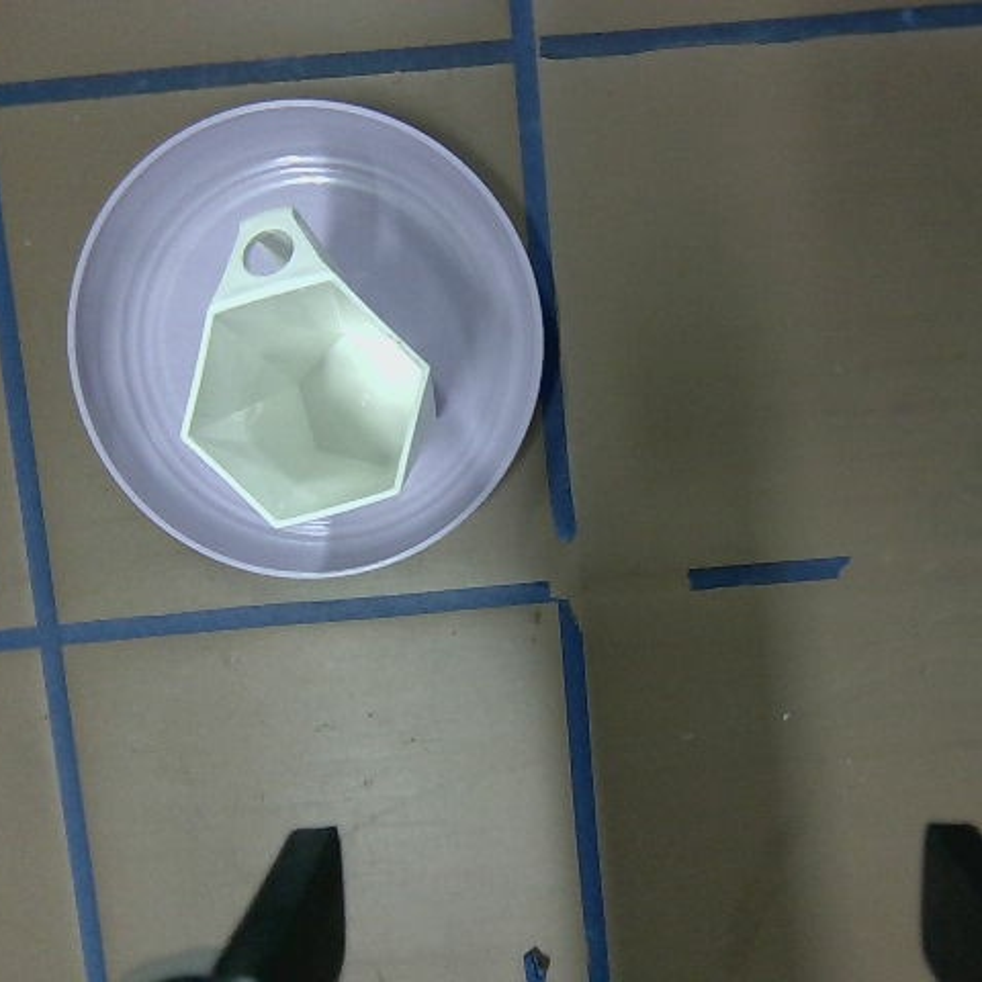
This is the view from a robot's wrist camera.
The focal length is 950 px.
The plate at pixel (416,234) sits 31.5 cm from the gripper's fingertips.
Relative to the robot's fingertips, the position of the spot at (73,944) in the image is lower.
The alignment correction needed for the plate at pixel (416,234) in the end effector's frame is 7.7 cm left and 14.4 cm up.
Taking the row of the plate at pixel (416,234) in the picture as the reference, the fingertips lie below it.
